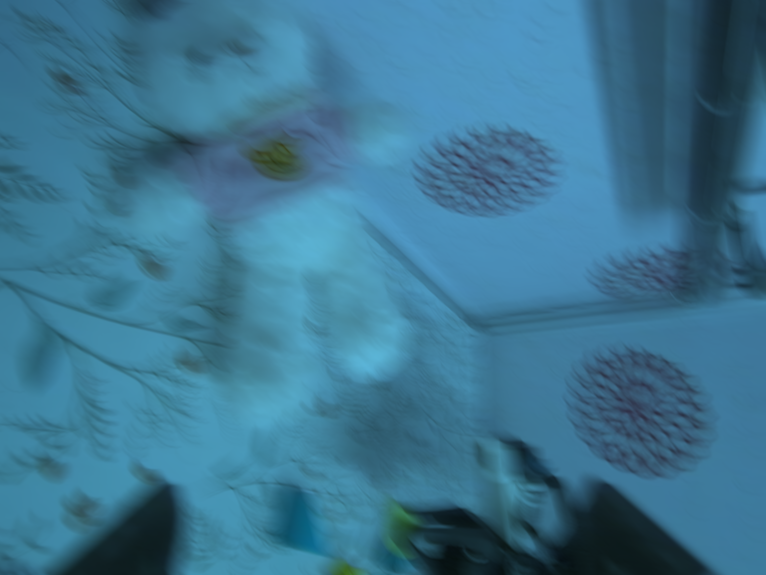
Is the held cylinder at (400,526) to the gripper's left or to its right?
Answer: Right
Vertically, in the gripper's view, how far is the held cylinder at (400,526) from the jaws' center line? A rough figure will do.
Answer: Down: 11 inches
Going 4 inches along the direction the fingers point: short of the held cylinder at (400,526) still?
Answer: Yes
